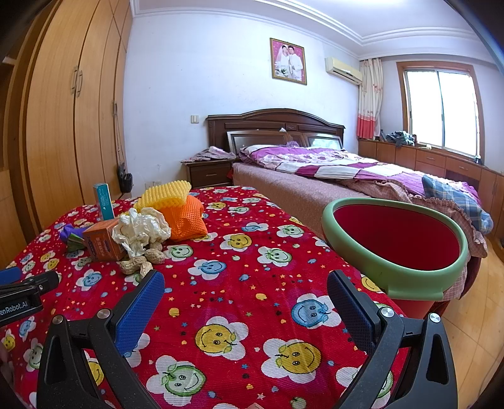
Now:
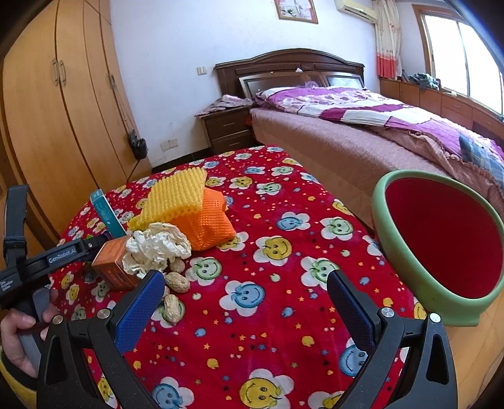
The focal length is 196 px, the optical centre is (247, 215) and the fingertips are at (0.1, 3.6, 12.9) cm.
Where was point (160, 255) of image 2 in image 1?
[145, 231]
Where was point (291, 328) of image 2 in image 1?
[247, 288]
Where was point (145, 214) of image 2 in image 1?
[139, 203]
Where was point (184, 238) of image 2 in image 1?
[167, 225]
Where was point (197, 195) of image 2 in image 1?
[183, 193]
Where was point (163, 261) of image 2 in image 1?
[146, 237]
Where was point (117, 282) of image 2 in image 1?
[101, 251]
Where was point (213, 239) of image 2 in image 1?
[189, 231]
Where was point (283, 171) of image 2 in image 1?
[252, 200]
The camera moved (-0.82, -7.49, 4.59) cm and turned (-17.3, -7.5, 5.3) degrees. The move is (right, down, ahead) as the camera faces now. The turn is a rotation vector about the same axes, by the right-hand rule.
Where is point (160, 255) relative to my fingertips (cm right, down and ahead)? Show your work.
In image 1: (145, 231)
Lens distortion: noticeable, but triangulation still works here
Corrected for the turn = (145, 231) rotated by (17.3, 7.5, -5.3) degrees = (174, 180)
Parallax in y = 180 - 255 = -75 px
Pixels from centre = 180 - 215 = -35 px
Depth = (focal length * move down - pixels from centre * move ahead) / parallax = (196 * (-7.49) - (-35) * 4.59) / (-75) = (-1468.04 - (-160.65)) / (-75) = -1307.39 / (-75) = 17.4 cm
Right of the camera ~ -8.5 cm
Down from the camera ~ 3.9 cm
Offset = (right, down, depth) - fingertips = (-8.5, 3.9, 17.4) - (0.1, 3.6, 12.9) = (-8.6, 0.3, 4.5) cm
Between the fingers? no
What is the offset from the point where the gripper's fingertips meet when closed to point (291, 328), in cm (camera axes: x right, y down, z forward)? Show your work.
In image 1: (247, 288)
Lens distortion: too large to triangulate
Depth by eye ~ 12.8 cm
Right of the camera ~ 3.3 cm
Down from the camera ~ 8.6 cm
Offset = (right, down, depth) - fingertips = (3.3, 8.6, 12.8) - (0.1, 3.6, 12.9) = (3.2, 5.0, -0.1) cm
Between the fingers? no
